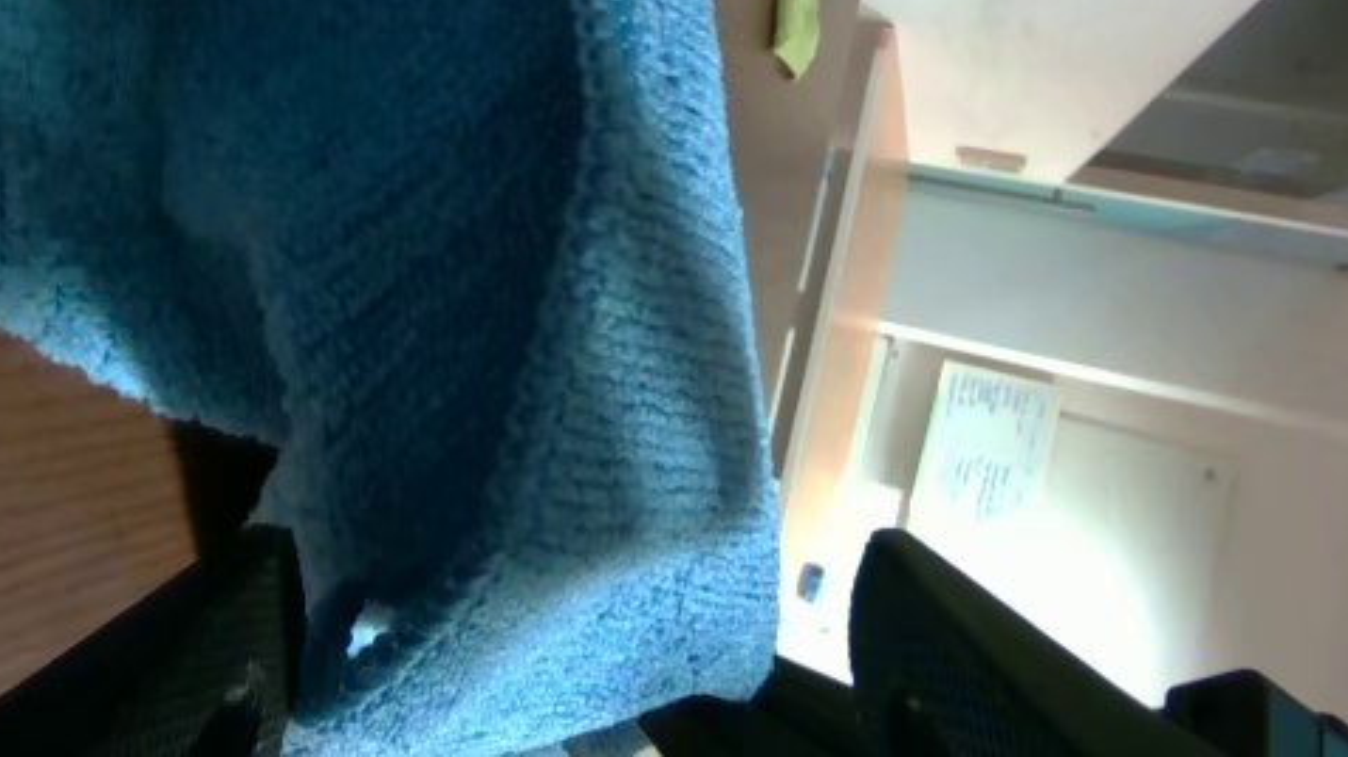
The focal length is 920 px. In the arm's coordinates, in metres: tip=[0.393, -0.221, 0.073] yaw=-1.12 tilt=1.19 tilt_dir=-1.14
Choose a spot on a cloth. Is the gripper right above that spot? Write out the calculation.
Cloth: pixel (196, 32)
Where the gripper would land: (429, 531)
Offset right in the picture ~ 0.029 m, ignoring height (the point only appears left of the landing spot because of the viewpoint)
Offset up in the picture ~ 0.044 m
Picture right, in the arm's axes = (cos(yaw), sin(yaw)) = (cos(-1.12), sin(-1.12)) = (0.436, -0.900)
Picture up, in the arm's axes = (-sin(yaw), cos(yaw)) = (0.900, 0.436)
Move = offset right * picture right + offset up * picture up = 0.029 * (0.436, -0.900) + 0.044 * (0.900, 0.436) = (0.052, -0.007) m
New position = tip + move = (0.393, -0.221) + (0.052, -0.007) = (0.445, -0.228) m
Distance to move = sqrt(0.052**2 + (-0.007)**2) = 0.052 m
Lined up (within 0.02 m)? 0.052 >= 0.02, so no
